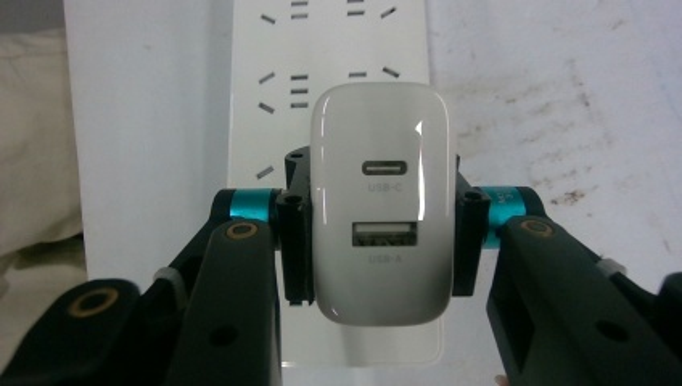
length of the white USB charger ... 6.1 cm
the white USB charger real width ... 3.5 cm
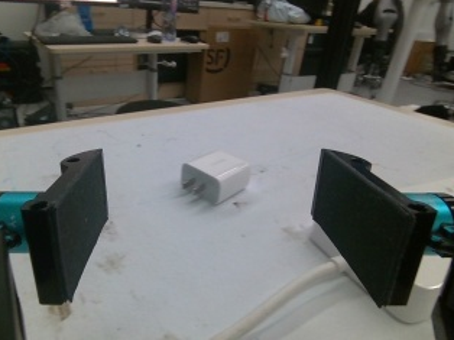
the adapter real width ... 6.2 cm
